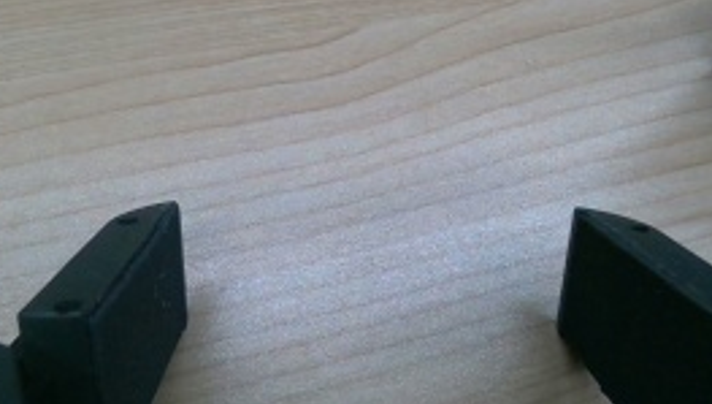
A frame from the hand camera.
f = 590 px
Compare the depth of the spot at pixel (675,88) and the spot at pixel (182,280); which is closer to the camera?
spot at pixel (182,280)

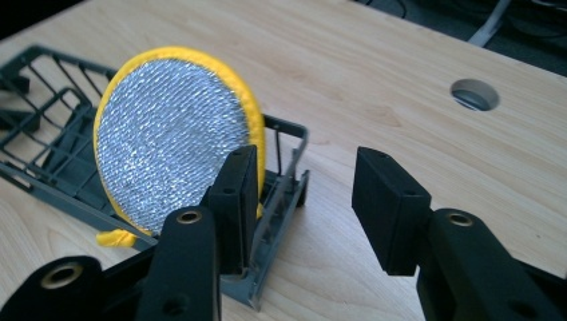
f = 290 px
Compare the depth of the spot at pixel (439,250) and the spot at pixel (456,195); which is closer to the camera?
spot at pixel (439,250)

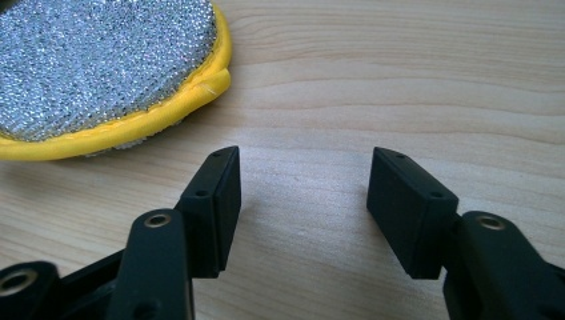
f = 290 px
Compare the depth of the spot at pixel (439,262) and the spot at pixel (208,98); which is closer to the camera?
spot at pixel (439,262)

